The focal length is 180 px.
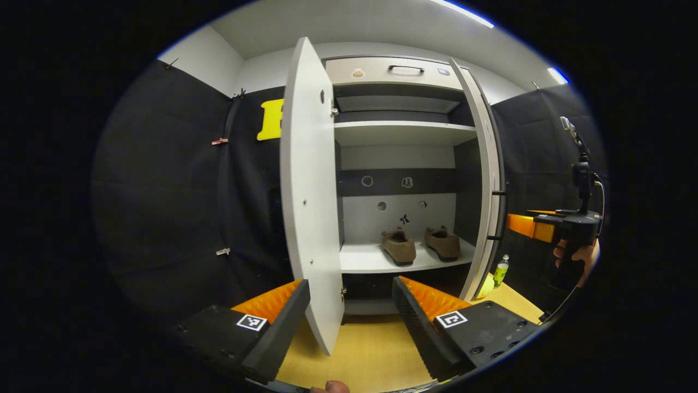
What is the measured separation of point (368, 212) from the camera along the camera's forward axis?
72.0cm

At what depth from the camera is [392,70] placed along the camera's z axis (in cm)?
37.9

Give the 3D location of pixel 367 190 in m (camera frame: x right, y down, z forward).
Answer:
(0.076, -0.039, 0.714)

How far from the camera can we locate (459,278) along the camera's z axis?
1.725ft

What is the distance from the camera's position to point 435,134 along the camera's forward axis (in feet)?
1.646

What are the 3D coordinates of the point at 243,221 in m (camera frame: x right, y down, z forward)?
(-0.630, 0.154, 0.901)

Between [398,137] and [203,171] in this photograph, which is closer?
[398,137]

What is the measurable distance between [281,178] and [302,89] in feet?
0.514

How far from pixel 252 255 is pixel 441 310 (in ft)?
3.599

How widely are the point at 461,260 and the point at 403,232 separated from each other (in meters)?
0.230

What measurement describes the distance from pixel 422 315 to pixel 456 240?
0.434 metres

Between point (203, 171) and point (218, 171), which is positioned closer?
point (203, 171)

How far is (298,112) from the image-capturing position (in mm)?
198

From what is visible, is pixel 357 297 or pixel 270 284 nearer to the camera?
pixel 357 297

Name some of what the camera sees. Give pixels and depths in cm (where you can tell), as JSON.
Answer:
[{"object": "green bottle", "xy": [500, 270]}, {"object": "top drawer", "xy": [398, 71], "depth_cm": 37.7}, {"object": "yellow floor", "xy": [371, 355]}]

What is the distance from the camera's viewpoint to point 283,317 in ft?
0.252

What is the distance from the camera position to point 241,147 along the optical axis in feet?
2.905

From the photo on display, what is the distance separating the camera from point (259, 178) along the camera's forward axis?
92.3cm
